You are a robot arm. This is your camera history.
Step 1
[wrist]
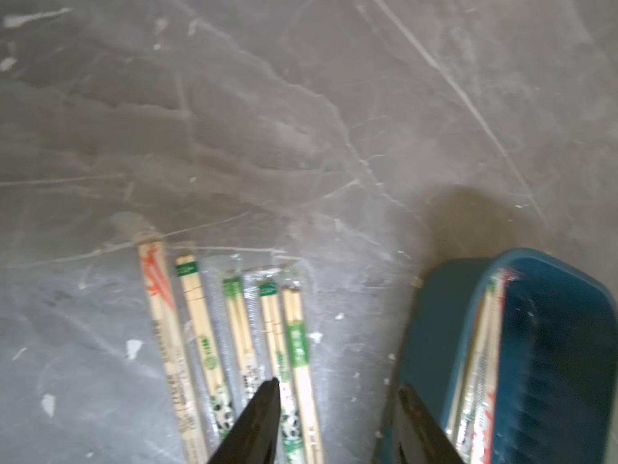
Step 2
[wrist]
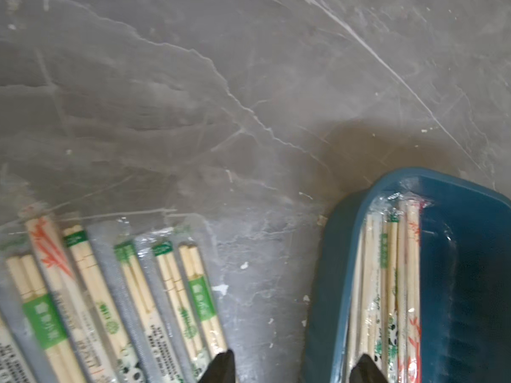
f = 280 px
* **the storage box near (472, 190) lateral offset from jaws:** right 12.8 cm
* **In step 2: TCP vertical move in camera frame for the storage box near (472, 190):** up
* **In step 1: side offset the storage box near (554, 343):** right 19.9 cm
